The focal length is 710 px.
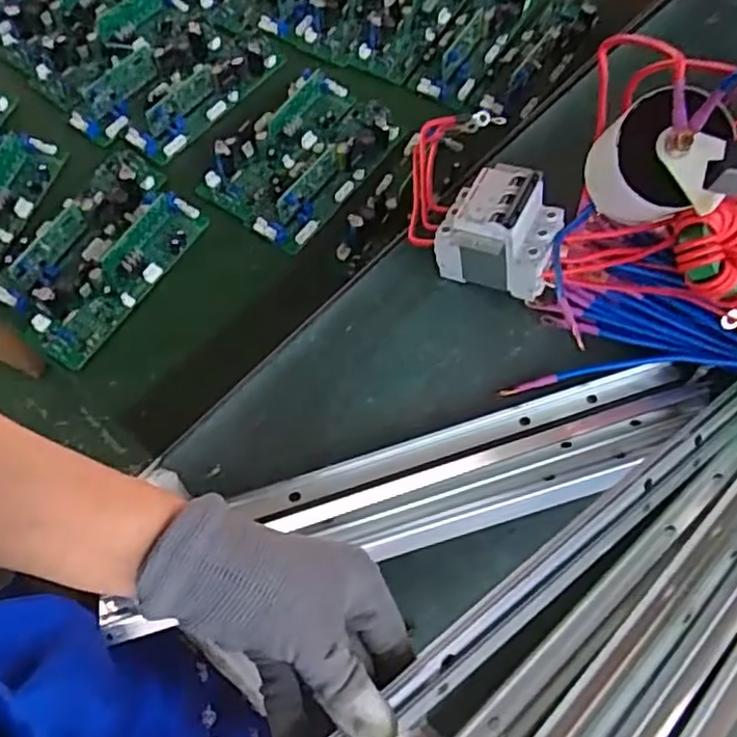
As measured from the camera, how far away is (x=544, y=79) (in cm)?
70.2

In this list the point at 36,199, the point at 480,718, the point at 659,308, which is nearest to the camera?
the point at 480,718

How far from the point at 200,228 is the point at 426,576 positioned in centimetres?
37.4

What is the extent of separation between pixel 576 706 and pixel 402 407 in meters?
0.212

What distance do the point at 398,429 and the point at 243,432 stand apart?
0.106m

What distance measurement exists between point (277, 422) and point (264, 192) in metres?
0.256

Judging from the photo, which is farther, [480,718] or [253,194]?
[253,194]

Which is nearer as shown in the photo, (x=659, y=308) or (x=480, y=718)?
(x=480, y=718)

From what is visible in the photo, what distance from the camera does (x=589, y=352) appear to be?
0.510m

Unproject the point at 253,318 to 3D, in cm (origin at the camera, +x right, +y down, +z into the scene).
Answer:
(-9.8, -4.3, 61.0)

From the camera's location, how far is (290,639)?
1.005ft

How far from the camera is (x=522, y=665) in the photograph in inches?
16.63

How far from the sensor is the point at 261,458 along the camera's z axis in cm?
48.1

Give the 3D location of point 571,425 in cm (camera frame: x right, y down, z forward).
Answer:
(13.6, 3.8, 47.7)

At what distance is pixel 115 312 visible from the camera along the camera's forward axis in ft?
1.977

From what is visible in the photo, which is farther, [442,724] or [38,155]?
[38,155]

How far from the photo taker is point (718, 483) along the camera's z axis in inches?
18.69

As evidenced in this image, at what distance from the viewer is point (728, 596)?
0.424 meters

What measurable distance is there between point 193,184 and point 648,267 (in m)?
0.409

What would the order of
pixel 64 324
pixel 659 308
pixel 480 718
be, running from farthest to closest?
pixel 64 324, pixel 659 308, pixel 480 718

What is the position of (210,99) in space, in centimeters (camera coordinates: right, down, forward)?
(-15.4, -26.2, 69.3)

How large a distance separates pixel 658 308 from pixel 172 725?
0.434 m

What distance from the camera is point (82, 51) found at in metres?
0.719
